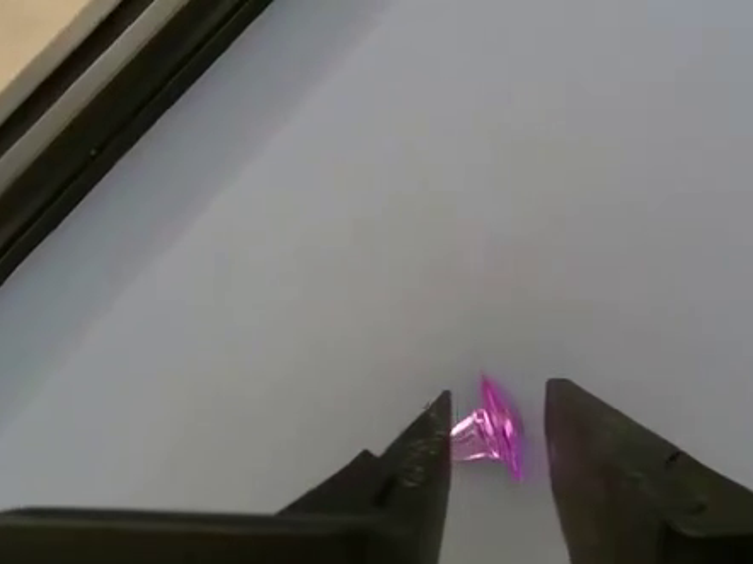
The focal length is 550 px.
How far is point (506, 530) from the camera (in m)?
0.123
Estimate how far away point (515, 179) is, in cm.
13.5
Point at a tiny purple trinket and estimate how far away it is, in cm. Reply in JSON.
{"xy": [488, 433], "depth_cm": 12.7}
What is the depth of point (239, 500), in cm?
12.9
